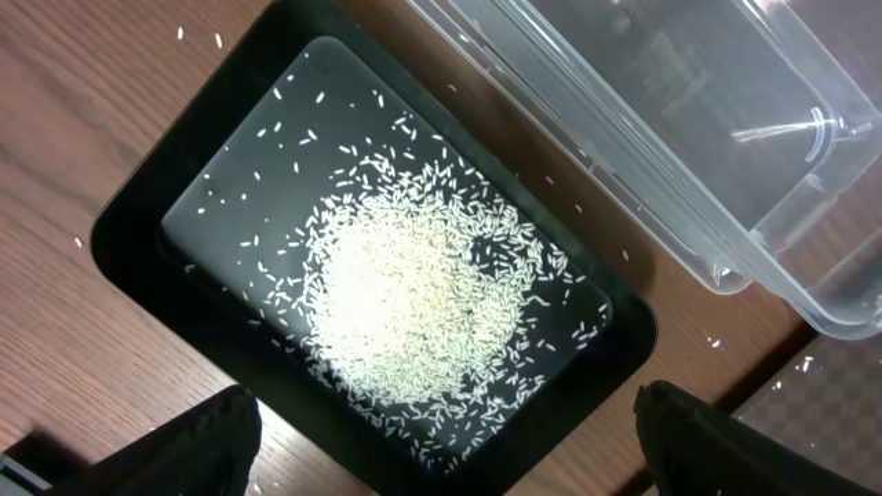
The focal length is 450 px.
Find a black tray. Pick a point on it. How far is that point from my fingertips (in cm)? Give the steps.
Where the fingertips would meet: pixel (439, 407), depth ≈ 9.5 cm
Black tray: pixel (142, 261), depth ≈ 26.1 cm
Forward = object depth - fingertip depth = 26.1 - 9.5 = 16.6 cm
Right of the fingertips ≈ -17.6 cm
Down from the fingertips ≈ -2.6 cm
Straight-line distance = sqrt(forward^2 + right^2 + down^2) = sqrt(16.6^2 + (-17.6)^2 + (-2.6)^2) = 24.3 cm
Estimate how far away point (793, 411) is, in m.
0.298
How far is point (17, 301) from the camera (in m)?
0.281
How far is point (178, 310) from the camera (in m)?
0.260
